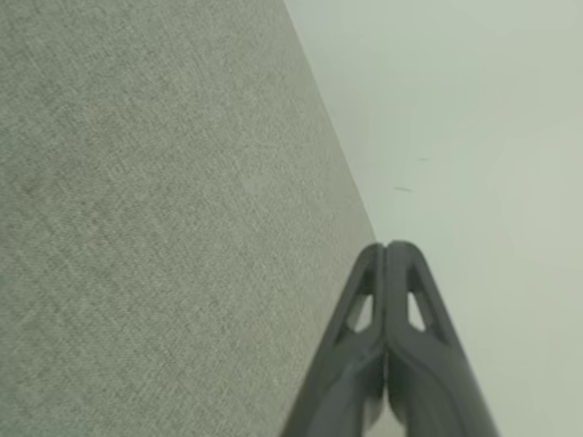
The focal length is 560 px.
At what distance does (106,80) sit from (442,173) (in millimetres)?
456

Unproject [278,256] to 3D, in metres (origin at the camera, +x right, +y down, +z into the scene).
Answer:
(-0.006, 0.022, 0.320)

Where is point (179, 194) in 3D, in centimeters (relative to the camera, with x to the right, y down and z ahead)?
(-4.8, -1.1, 25.3)

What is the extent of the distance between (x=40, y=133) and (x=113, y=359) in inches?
3.11

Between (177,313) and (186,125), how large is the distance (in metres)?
0.09

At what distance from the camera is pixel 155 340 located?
21.9cm

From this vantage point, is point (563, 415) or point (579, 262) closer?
point (579, 262)

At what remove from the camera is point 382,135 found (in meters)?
0.60

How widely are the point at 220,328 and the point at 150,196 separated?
0.07 metres

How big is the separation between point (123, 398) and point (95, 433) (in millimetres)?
16

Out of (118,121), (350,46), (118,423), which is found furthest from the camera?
(350,46)

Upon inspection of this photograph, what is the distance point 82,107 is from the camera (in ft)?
0.70

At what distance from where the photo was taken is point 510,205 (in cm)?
61.5

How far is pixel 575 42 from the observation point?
0.52 meters

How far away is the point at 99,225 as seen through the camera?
0.679 feet

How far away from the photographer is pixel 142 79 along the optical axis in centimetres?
24.8

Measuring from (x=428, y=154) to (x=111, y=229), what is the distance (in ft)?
1.50

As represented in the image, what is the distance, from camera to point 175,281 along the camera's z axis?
0.24m

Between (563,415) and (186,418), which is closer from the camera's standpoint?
(186,418)

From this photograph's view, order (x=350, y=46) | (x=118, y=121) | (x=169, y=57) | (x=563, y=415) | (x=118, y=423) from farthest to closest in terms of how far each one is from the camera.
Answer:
(x=563, y=415), (x=350, y=46), (x=169, y=57), (x=118, y=121), (x=118, y=423)

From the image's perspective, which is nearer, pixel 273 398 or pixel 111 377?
pixel 111 377

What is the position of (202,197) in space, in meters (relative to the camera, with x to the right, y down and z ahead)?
(-0.040, -0.010, 0.268)

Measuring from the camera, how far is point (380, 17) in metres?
0.55
